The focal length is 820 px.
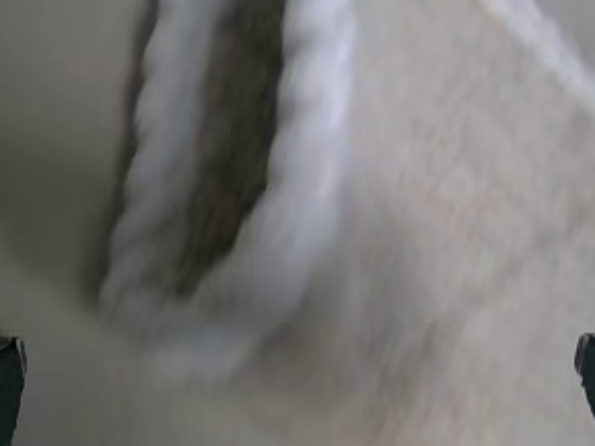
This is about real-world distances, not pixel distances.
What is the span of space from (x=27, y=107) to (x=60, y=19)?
13mm

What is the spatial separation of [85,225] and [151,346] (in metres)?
0.019

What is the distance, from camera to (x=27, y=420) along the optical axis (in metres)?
0.095

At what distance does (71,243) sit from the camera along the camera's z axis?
4.03 inches

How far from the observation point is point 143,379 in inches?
4.21

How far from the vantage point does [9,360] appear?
0.302 feet

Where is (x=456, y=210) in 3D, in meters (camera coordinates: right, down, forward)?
(0.029, -0.002, 0.152)

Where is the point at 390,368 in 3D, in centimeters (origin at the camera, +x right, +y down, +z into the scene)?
(1.5, 2.5, 13.6)

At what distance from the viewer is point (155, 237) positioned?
110mm

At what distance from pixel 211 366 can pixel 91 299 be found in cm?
2.1

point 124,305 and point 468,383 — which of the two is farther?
point 468,383

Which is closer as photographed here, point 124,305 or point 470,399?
point 124,305

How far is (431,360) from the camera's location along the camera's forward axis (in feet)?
0.467

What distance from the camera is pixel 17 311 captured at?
0.097 m

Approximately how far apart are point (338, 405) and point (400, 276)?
0.024 metres

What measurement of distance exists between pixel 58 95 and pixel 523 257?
100 millimetres

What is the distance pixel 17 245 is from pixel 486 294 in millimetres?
90

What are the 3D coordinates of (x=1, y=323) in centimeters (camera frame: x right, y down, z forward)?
(-3.6, 1.2, 9.5)

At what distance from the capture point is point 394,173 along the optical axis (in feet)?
0.458

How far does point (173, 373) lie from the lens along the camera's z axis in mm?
110
